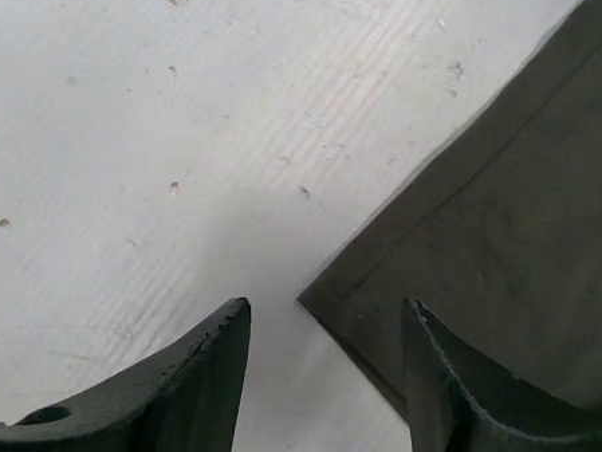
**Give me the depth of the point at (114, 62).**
~18.7 cm.

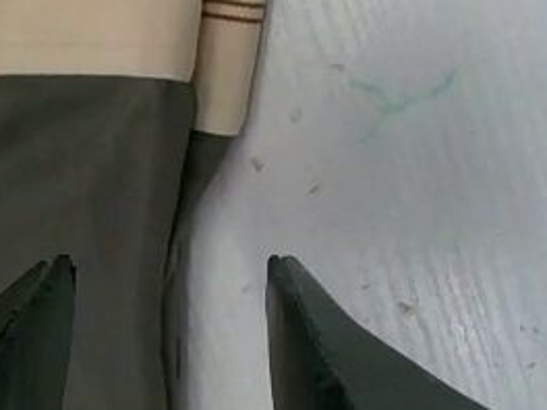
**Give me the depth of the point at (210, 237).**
~21.1 cm.

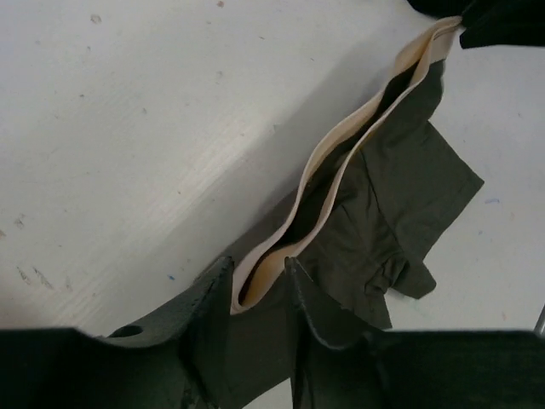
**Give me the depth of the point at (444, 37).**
~28.7 cm.

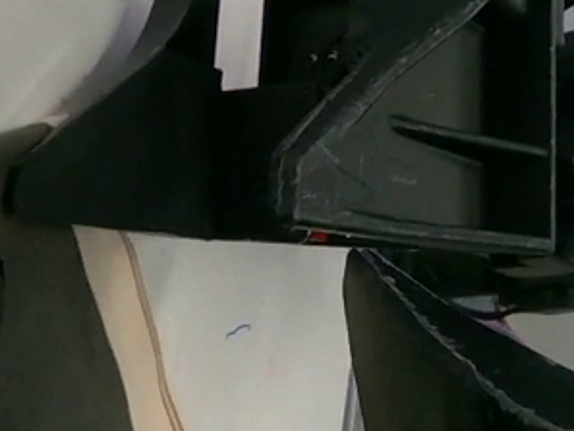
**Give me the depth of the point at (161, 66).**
~22.0 cm.

